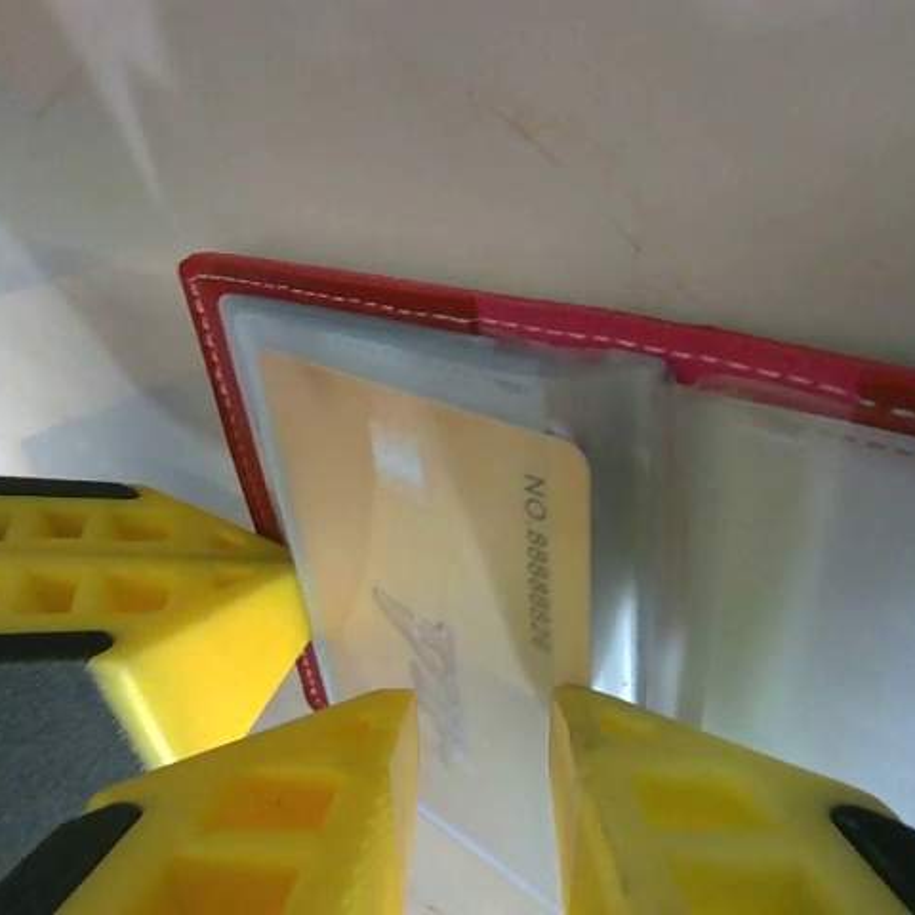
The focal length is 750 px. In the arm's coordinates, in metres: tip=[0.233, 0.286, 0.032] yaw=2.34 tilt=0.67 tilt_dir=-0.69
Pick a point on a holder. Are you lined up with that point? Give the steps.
Holder: at (784, 372)
Where the gripper would land if lowered straight down: (529, 680)
Gap right in the picture: about 0.022 m
Gap up in the picture: about 0.048 m
Picture right, in the arm's axes = (cos(yaw), sin(yaw)) = (cos(2.34), sin(2.34)) = (-0.696, 0.718)
Picture up, in the arm's axes = (-sin(yaw), cos(yaw)) = (-0.718, -0.696)
Move = gap right * picture right + gap up * picture up = 0.022 * (-0.696, 0.718) + 0.048 * (-0.718, -0.696) = (-0.050, -0.018) m
Goal = tip + move = (0.233, 0.286) + (-0.050, -0.018) = (0.183, 0.268) m
Distance to move = sqrt((-0.050)^2 + (-0.018)^2) = 0.053 m
Lined up (within 0.02 m)? 0.053 >= 0.02, so no
